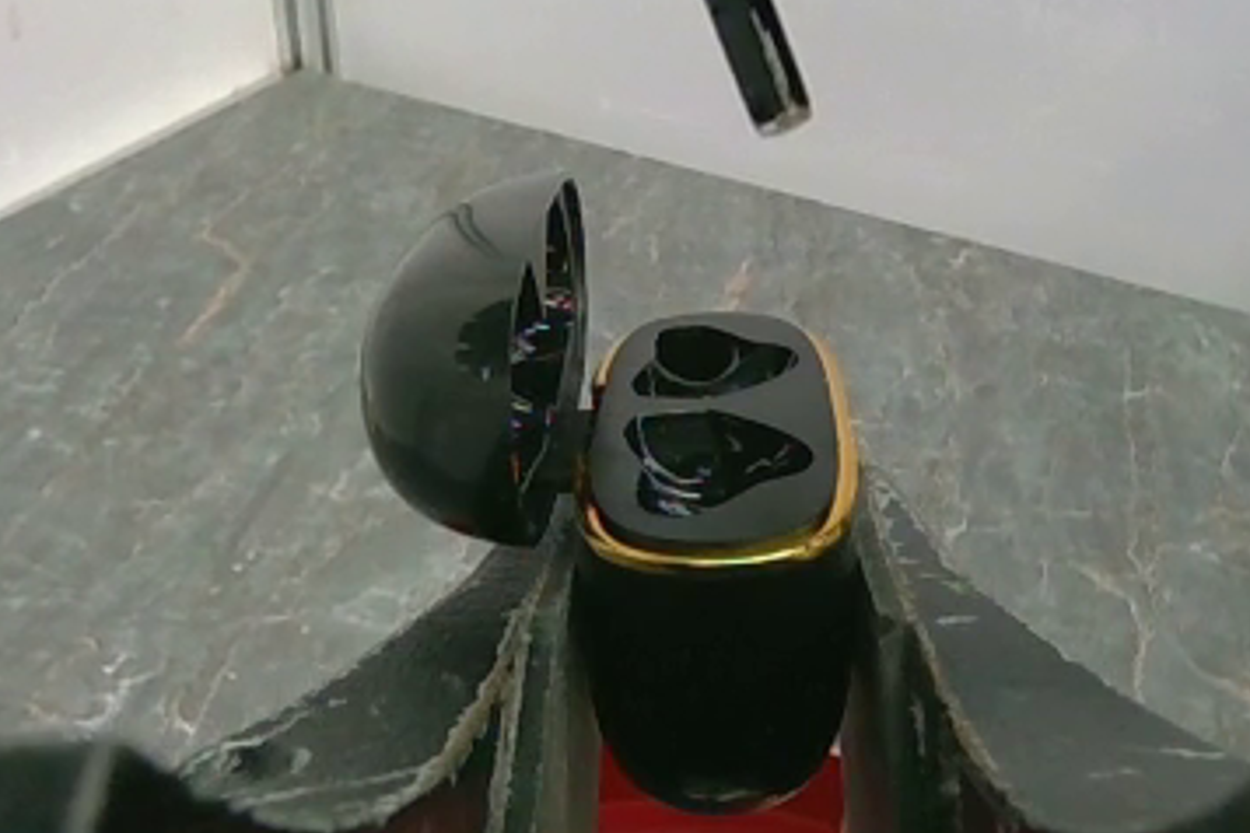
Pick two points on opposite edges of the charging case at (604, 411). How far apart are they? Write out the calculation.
Actual size ≈ 5.4 cm
Endpoints: (445, 215), (846, 710)
Size in pixels = √((846 − 445)² + (710 − 215)²) = 637 px
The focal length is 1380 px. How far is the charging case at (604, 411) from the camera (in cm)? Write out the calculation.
Distance from the camera = focal length × actual size ÷ size in pixels = 1380 × 5.4 ÷ 637 = 11.7 cm
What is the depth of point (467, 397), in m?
0.10
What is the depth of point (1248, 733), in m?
0.48
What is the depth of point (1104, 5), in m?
0.73
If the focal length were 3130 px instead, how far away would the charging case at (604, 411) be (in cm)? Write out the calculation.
Distance from the camera = focal length × actual size ÷ size in pixels = 3130 × 5.4 ÷ 637 = 26.5 cm
